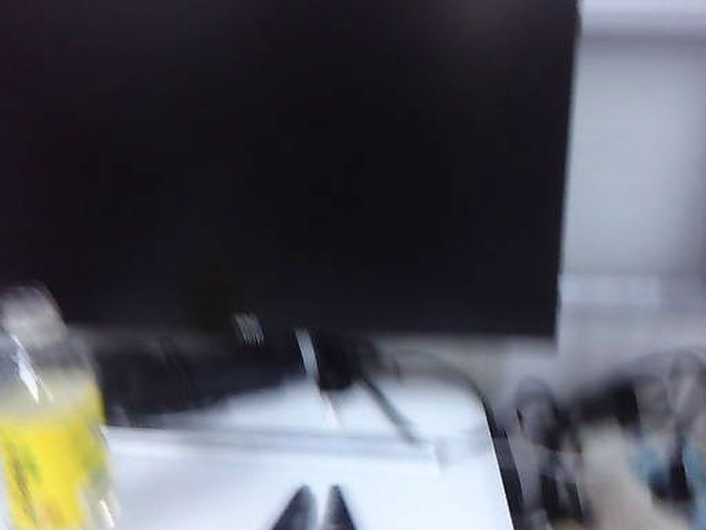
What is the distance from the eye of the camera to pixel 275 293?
0.552 metres

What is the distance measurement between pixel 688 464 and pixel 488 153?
326 mm

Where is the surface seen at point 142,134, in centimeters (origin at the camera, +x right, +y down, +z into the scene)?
(-17.2, -10.7, 52.4)

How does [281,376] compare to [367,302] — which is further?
[281,376]

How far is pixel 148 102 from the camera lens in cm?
51.5

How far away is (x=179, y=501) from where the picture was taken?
48.1 cm

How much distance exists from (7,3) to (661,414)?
68.8 cm

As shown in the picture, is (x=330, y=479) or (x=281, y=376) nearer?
(x=330, y=479)

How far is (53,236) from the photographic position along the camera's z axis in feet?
1.841

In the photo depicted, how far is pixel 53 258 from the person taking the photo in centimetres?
56.7

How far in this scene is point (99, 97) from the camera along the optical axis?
519mm

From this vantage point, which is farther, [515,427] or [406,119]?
[515,427]

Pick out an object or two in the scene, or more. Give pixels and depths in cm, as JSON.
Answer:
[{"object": "bottle", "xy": [51, 438], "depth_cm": 40.1}]

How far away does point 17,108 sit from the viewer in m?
0.530

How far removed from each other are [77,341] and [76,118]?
268 millimetres

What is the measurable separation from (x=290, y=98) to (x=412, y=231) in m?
0.146

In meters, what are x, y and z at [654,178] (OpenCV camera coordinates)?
(0.308, -0.088, 0.627)

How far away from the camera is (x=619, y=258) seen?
65.4cm
